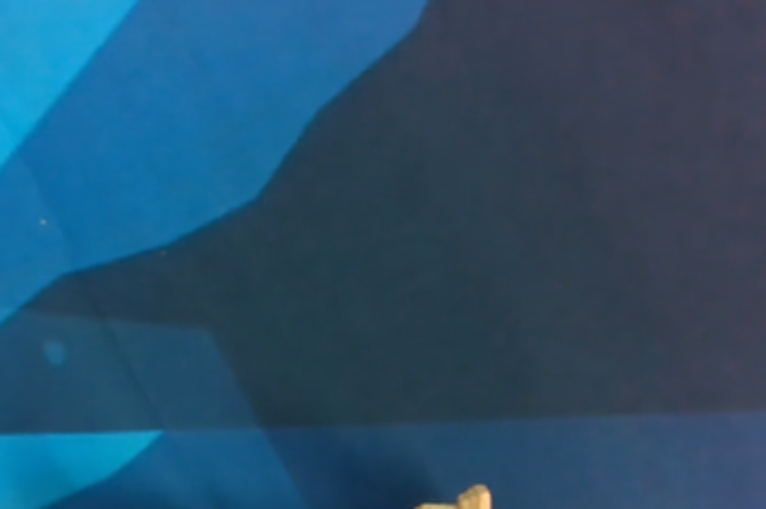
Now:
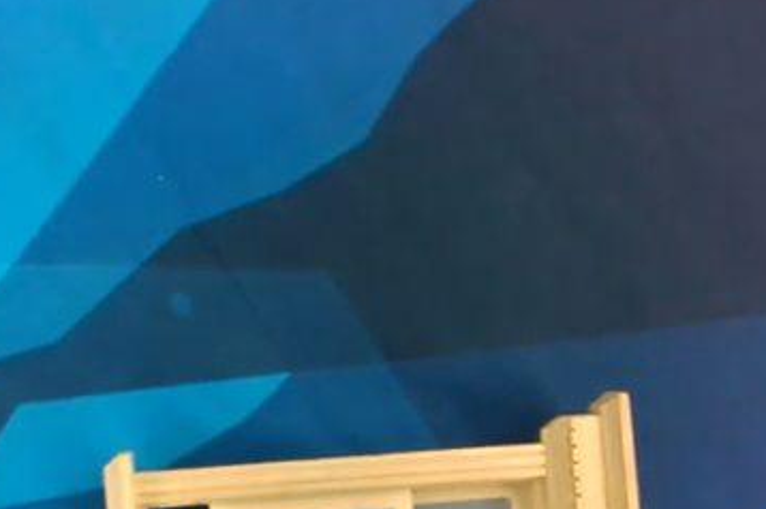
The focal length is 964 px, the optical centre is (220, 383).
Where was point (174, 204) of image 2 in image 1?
[55, 250]
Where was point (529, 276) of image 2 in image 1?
[418, 352]
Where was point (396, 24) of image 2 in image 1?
[299, 77]
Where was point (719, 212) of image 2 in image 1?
[632, 300]
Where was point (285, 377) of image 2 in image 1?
[157, 435]
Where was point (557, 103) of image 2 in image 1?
[464, 172]
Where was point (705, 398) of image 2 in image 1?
[595, 495]
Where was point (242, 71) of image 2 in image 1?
[134, 117]
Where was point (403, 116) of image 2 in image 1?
[298, 175]
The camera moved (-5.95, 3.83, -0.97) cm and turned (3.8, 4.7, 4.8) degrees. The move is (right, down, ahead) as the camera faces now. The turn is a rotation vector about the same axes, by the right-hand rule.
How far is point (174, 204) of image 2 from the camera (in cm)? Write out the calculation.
Same point in image 1: (55, 250)
Lens distortion: small
Corrected for the turn = (55, 250) rotated by (-3.8, -4.7, -4.8) degrees = (-34, 331)
Shift in x = -34 - 174 = -208 px
Pixels from centre = -34 - 220 = -254 px
Depth = (focal length × move right - pixels from centre × move ahead) / shift = (964 × (-5.95) - (-254) × (-0.97)) / (-208) = (-5735.8 - 246.38) / (-208) = -5982.18 / (-208) = 28.8 cm
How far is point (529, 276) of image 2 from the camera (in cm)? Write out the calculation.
Same point in image 1: (418, 352)
Lens distortion: small
Corrected for the turn = (418, 352) rotated by (-3.8, -4.7, -4.8) degrees = (336, 403)
Shift in x = 336 - 529 = -193 px
Pixels from centre = 336 - 220 = 116 px
Depth = (focal length × move right - pixels from centre × move ahead) / shift = (964 × (-5.95) - 116 × (-0.97)) / (-193) = (-5735.8 - (-112.52)) / (-193) = -5623.28 / (-193) = 29.1 cm
